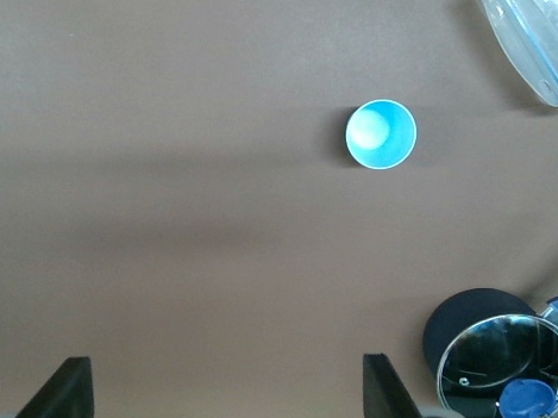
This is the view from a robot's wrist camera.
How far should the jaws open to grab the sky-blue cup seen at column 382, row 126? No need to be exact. 85 millimeters.
